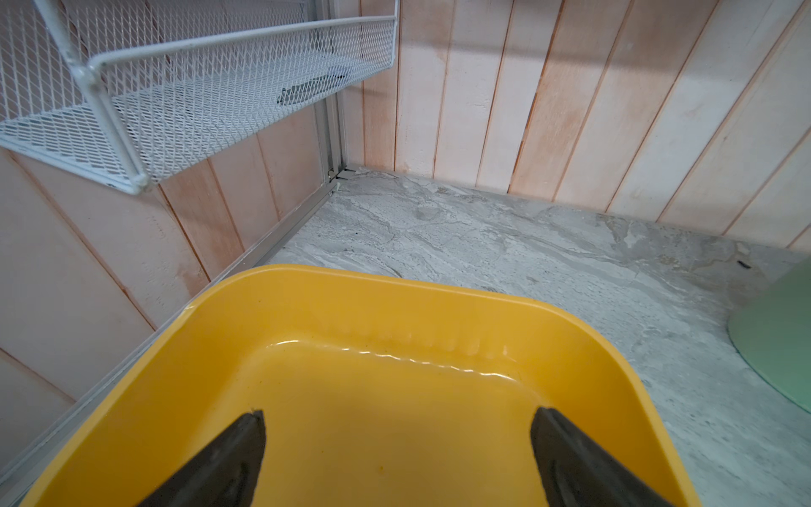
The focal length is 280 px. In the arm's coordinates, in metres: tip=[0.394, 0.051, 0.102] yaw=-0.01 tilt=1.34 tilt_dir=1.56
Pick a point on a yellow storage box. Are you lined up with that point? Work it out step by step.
Yellow storage box: pixel (438, 302)
Going straight down, the gripper lands at: (393, 495)
Offset right in the image: about 0.027 m
Offset up in the image: about 0.085 m
Image right, in the arm's axes = (cos(yaw), sin(yaw)) = (cos(-0.01), sin(-0.01)) = (1.000, -0.010)
Image up, in the arm's axes = (-sin(yaw), cos(yaw)) = (0.010, 1.000)
Move = offset right * image right + offset up * image up = 0.027 * (1.000, -0.010) + 0.085 * (0.010, 1.000) = (0.028, 0.085) m
Goal = tip + move = (0.394, 0.051) + (0.028, 0.085) = (0.422, 0.136) m
Distance to move = sqrt(0.028^2 + 0.085^2) = 0.089 m
Lined up (within 0.02 m)? 0.089 >= 0.02, so no
